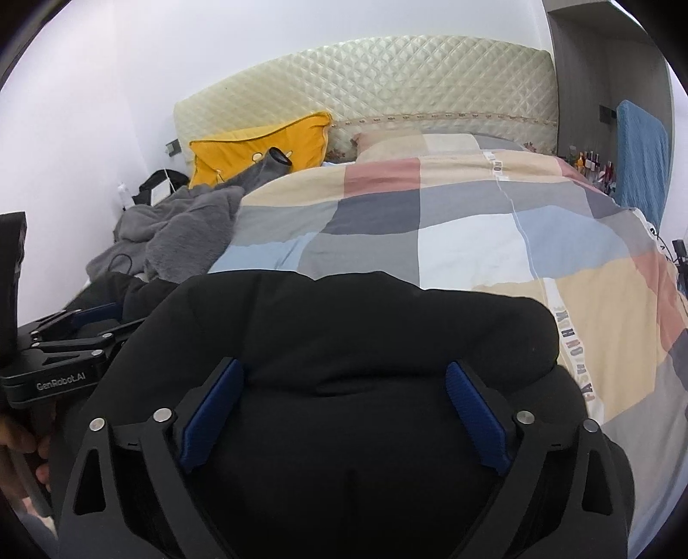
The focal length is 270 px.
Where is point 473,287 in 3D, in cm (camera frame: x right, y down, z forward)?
(17.6, 0.0, 32.2)

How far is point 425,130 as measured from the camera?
0.80 metres

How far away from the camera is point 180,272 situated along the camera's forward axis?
435 mm

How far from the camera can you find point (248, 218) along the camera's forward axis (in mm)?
585

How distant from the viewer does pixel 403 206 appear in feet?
1.65

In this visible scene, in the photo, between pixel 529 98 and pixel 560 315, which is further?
pixel 529 98

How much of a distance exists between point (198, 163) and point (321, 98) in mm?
582

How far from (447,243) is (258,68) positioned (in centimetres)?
104.4

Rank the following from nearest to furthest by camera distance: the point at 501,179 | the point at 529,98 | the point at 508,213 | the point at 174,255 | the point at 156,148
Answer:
the point at 508,213
the point at 174,255
the point at 501,179
the point at 529,98
the point at 156,148

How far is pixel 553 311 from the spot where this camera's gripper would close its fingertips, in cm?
30.2

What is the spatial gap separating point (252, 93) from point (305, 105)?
0.25m

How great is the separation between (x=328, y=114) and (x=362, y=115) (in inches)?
5.34

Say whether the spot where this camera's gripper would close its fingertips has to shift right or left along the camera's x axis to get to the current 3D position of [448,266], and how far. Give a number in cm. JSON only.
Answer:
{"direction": "right", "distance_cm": 15.4}

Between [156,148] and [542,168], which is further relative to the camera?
[156,148]

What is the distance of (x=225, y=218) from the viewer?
1.784ft

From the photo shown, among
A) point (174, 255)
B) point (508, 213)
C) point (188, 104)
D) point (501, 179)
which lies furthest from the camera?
point (188, 104)

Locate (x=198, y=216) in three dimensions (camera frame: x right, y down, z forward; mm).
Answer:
(-320, -156, 513)

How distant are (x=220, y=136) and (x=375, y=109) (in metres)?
0.65

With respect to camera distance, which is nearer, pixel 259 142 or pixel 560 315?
pixel 560 315

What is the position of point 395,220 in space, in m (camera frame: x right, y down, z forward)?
(0.101, -0.123, 0.474)

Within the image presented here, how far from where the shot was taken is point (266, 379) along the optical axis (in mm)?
123

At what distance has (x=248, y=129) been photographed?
0.90m

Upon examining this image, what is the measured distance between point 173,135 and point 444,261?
1.53m

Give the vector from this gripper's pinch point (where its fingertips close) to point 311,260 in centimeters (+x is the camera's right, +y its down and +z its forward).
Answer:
(-4.7, -7.6, 27.4)

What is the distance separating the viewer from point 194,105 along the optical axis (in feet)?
2.89

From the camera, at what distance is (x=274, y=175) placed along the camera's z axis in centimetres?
75.1
